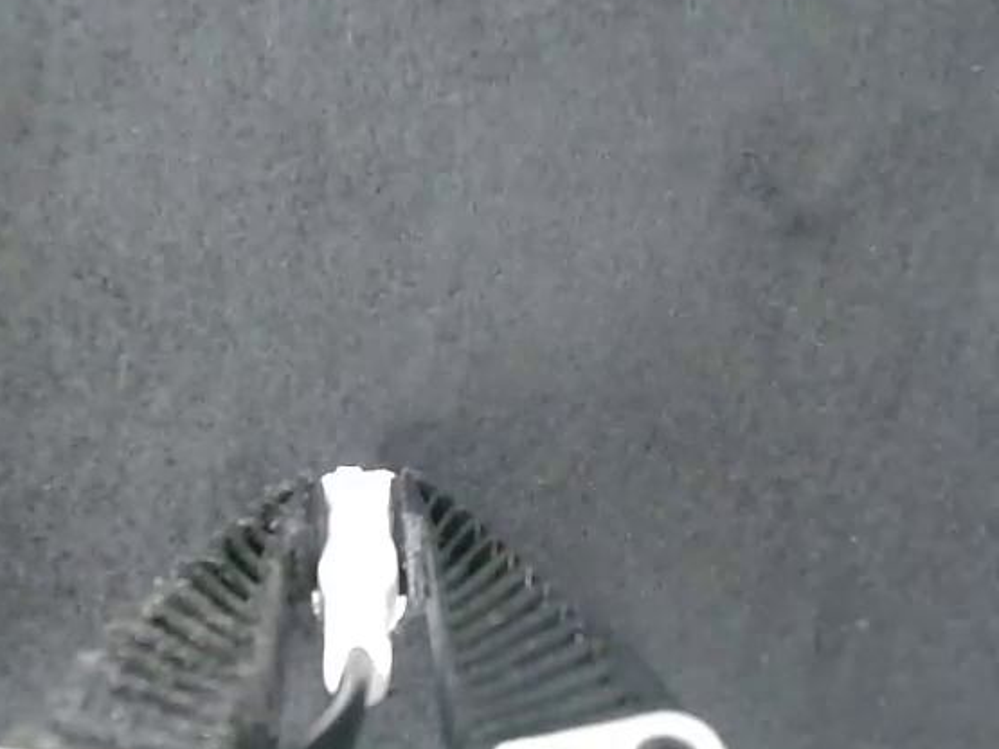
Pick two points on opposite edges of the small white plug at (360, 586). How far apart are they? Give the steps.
Actual size: about 1.1 cm
Endpoints: (317, 586), (398, 586)
Size in pixels = 398 - 317 = 81 px
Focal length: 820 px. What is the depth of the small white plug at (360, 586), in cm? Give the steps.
Distance from the camera = focal length * actual size / size in pixels = 820 * 1.1 / 81 = 11.1 cm
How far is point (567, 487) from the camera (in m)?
0.138
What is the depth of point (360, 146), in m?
0.130
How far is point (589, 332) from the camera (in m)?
0.135
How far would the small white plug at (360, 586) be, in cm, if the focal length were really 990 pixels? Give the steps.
Distance from the camera = focal length * actual size / size in pixels = 990 * 1.1 / 81 = 13.4 cm
